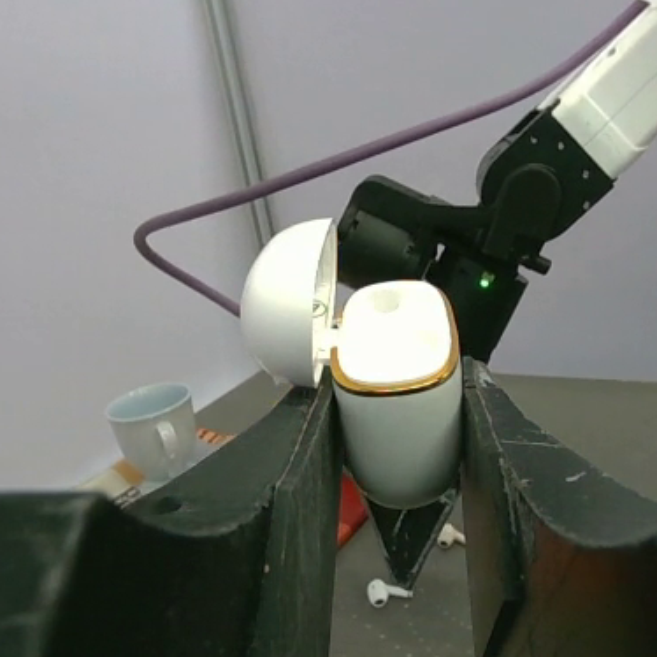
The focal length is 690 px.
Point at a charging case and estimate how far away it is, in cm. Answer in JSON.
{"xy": [390, 350], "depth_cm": 12.1}
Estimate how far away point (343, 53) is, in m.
0.891
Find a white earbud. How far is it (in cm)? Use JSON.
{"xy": [382, 591], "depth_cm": 49.9}
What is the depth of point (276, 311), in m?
0.126
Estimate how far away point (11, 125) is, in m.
0.713
